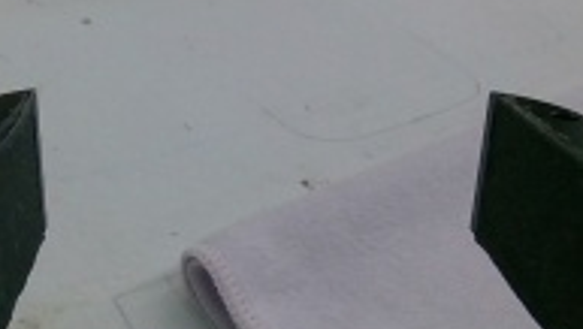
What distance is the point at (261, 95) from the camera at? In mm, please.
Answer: It's about 321mm away.
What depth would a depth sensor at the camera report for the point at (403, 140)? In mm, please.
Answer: It's about 319mm away.
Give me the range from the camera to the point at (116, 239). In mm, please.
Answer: It's 224mm away.
